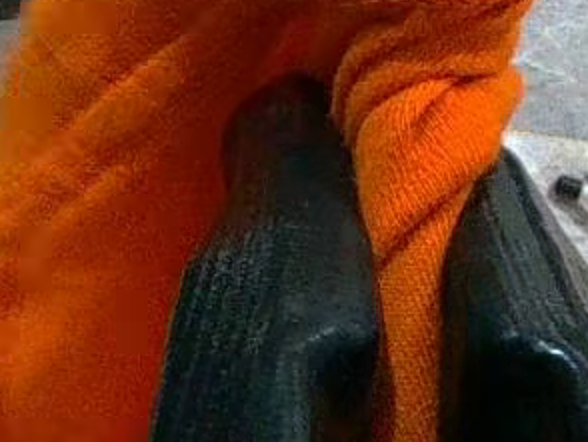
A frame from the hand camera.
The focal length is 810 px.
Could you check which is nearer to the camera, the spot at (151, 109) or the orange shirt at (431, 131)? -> The orange shirt at (431, 131) is in front.
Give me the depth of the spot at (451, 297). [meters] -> Roughly 0.064 m.
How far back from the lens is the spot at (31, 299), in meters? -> 0.104 m, roughly.
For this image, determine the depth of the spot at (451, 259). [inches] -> Maybe 2.6 in.
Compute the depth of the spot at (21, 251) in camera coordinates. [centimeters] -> Looks like 10.3 cm.
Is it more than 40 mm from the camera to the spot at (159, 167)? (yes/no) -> yes
